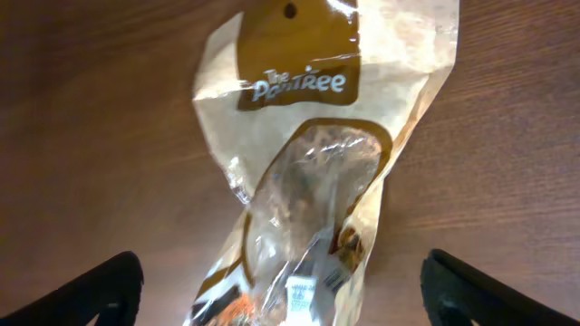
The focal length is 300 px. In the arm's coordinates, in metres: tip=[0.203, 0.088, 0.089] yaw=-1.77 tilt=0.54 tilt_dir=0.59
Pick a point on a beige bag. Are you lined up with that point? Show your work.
Beige bag: at (323, 72)
Where the gripper would land: (338, 216)
Gap right in the image ≈ -0.010 m
Gap up in the image ≈ 0.076 m
Image right, in the arm's axes = (cos(yaw), sin(yaw)) = (cos(-1.77), sin(-1.77)) = (-0.198, -0.980)
Image up, in the arm's axes = (-sin(yaw), cos(yaw)) = (0.980, -0.198)
Move = gap right × image right + gap up × image up = -0.010 × (-0.198, -0.980) + 0.076 × (0.980, -0.198) = (0.076, -0.005) m
Target = tip + move = (0.203, 0.088) + (0.076, -0.005) = (0.279, 0.083) m
Length of the move = √(0.076² + (-0.005)²) = 0.076 m
Lined up (within 0.02 m)? 0.076 ≥ 0.02, so no
